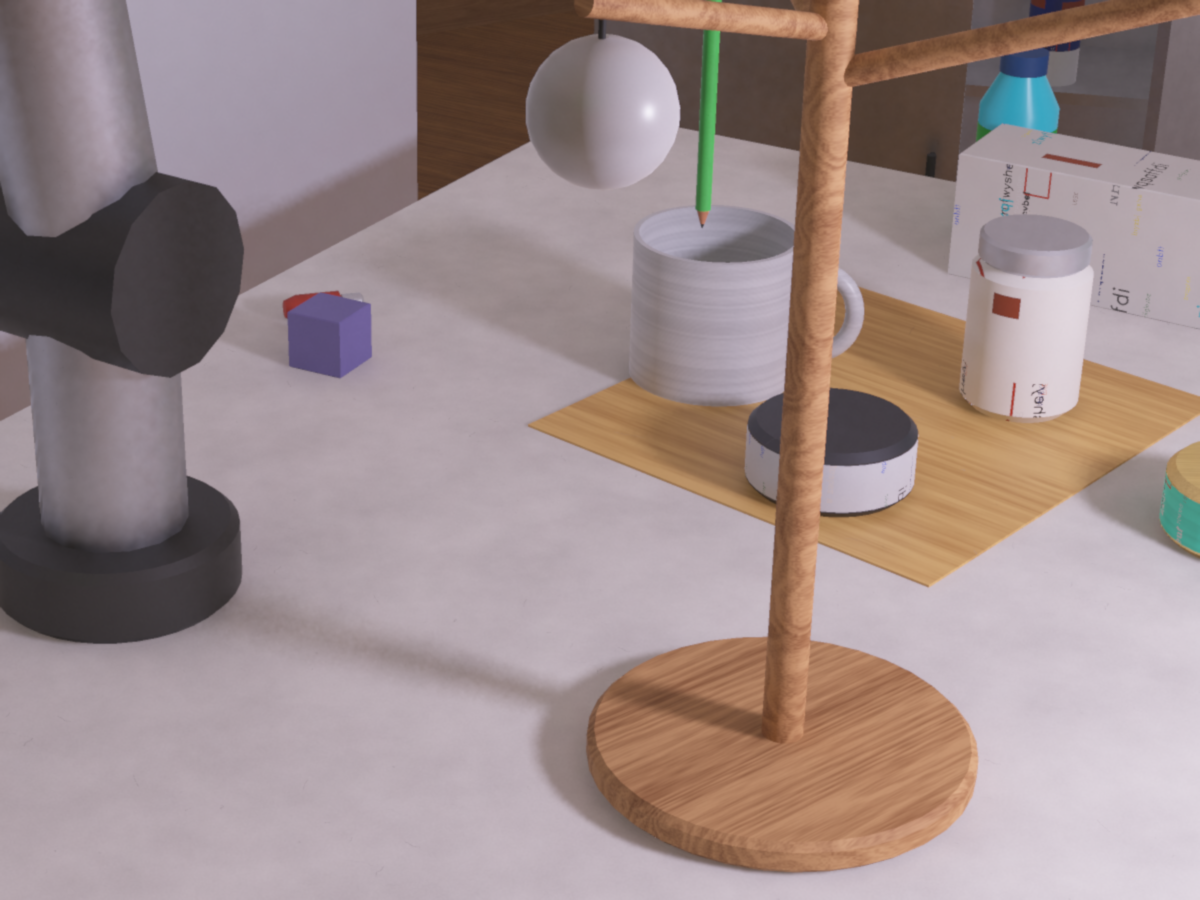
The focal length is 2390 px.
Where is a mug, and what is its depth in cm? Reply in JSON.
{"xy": [717, 307], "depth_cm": 125.9}
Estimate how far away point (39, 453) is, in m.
1.04
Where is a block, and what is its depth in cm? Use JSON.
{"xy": [329, 335], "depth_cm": 129.8}
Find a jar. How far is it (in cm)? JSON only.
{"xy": [1027, 318], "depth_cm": 124.4}
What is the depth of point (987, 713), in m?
1.01
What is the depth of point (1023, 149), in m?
1.45
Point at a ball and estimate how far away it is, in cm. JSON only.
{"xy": [602, 112], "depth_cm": 76.1}
